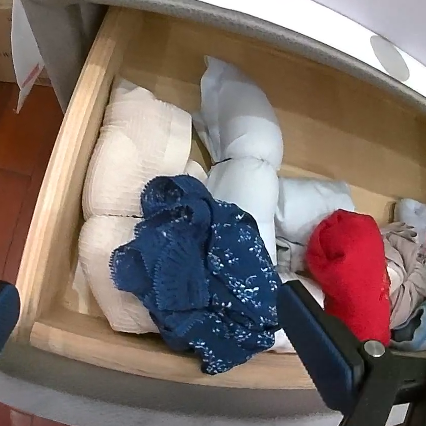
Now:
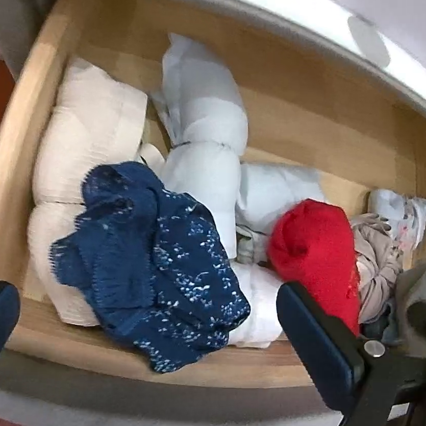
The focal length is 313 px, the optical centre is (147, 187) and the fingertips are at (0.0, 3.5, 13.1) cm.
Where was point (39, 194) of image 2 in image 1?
[90, 208]
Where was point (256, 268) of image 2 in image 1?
[293, 276]
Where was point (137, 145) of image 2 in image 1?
[185, 161]
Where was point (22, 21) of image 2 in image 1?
[70, 43]
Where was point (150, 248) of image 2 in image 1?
[203, 254]
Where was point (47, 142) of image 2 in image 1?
[98, 158]
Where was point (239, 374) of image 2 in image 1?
[284, 375]
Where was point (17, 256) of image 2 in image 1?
[66, 268]
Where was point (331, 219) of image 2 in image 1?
[363, 226]
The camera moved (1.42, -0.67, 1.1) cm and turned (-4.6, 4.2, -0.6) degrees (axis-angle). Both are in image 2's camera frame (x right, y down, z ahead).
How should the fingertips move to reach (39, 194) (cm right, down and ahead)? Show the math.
Same point in image 1: (90, 208)
Lens distortion: too large to triangulate
Estimated depth ≈ 16.7 cm
Right of the camera ≈ -6.0 cm
Down from the camera ≈ 0.4 cm
From the fingertips = (right, down, depth) − fingertips = (-6.0, 0.4, 16.7) − (0.0, 3.5, 13.1) = (-6.0, -3.1, 3.6) cm
Between the fingers? no
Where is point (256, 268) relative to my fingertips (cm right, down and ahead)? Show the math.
Same point in image 1: (293, 276)
Lens distortion: too large to triangulate
Estimated depth ≈ 19.0 cm
Right of the camera ≈ 7.0 cm
Down from the camera ≈ 5.3 cm
From the fingertips = (right, down, depth) − fingertips = (7.0, 5.3, 19.0) − (0.0, 3.5, 13.1) = (7.0, 1.8, 5.9) cm
Between the fingers? no
